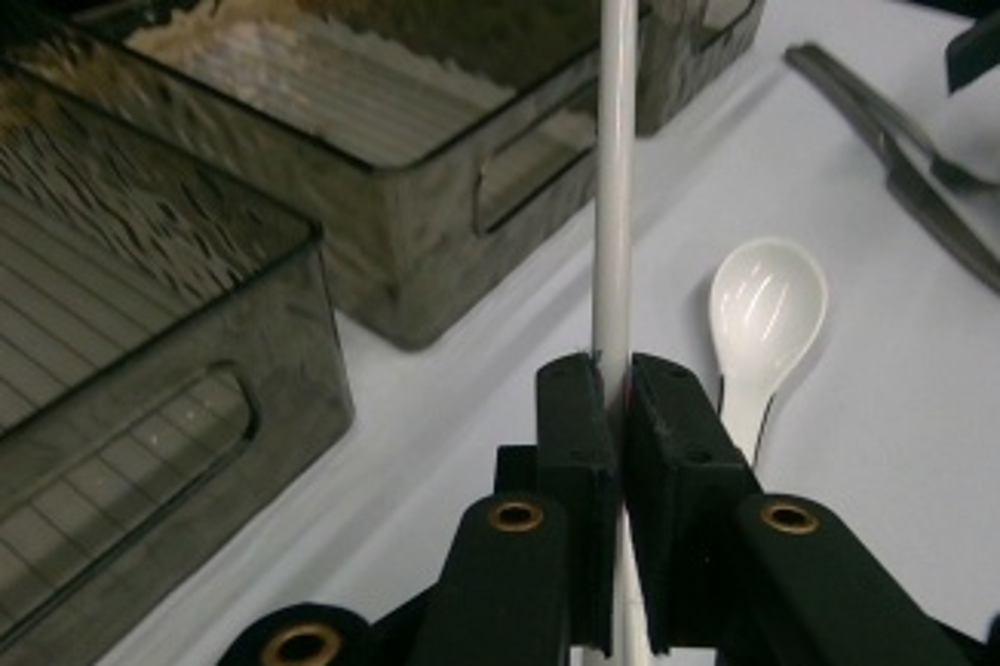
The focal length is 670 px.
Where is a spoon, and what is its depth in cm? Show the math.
Location: (771, 286)
Edges: (712, 323), (794, 364)
Apparent size = sqrt((794 - 712)^2 + (364 - 323)^2) = 92 px
Physical size: about 3.3 cm
Depth = focal length * physical size / apparent size = 670 * 3.3 / 92 = 24.0 cm
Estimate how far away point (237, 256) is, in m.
0.199
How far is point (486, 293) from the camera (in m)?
0.259
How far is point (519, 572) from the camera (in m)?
0.062
